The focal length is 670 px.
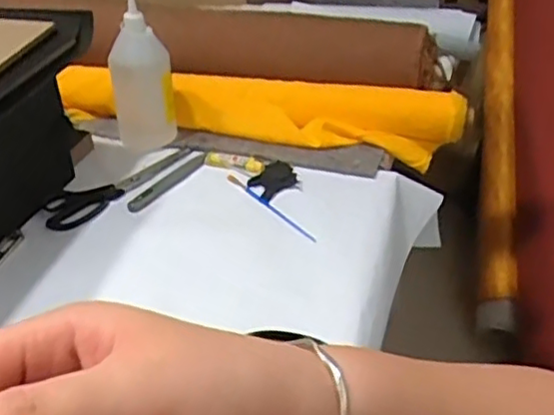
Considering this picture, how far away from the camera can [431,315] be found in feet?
4.842

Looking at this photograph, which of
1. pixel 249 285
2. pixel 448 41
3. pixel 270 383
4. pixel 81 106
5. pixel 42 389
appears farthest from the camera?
pixel 448 41

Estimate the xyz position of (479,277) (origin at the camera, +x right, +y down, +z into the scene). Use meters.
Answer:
(0.453, 0.157, 1.507)

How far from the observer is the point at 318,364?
0.261 meters

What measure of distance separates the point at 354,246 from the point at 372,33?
32.6 cm

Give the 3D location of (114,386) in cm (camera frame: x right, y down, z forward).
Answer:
(-4.9, 5.4, 19.9)

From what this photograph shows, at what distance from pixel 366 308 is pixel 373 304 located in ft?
0.035

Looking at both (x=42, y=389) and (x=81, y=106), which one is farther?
(x=81, y=106)

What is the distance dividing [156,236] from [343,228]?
0.694 feet

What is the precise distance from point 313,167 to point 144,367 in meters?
0.650

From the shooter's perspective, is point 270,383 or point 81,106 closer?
point 270,383

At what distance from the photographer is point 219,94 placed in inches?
36.53

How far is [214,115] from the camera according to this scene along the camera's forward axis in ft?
3.038

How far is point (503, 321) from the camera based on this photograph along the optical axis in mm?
1525

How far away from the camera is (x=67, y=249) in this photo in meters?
0.733

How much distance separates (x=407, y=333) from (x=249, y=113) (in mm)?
752

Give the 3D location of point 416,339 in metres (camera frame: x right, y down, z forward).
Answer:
(0.307, 0.290, 1.475)

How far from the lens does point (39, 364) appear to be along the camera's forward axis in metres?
0.221

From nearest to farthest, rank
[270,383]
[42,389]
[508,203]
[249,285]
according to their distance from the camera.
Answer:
[42,389], [270,383], [249,285], [508,203]

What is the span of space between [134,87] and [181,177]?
0.142m

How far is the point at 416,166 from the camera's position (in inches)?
35.11

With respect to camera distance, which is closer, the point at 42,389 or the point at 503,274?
the point at 42,389

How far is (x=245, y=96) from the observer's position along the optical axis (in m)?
0.930
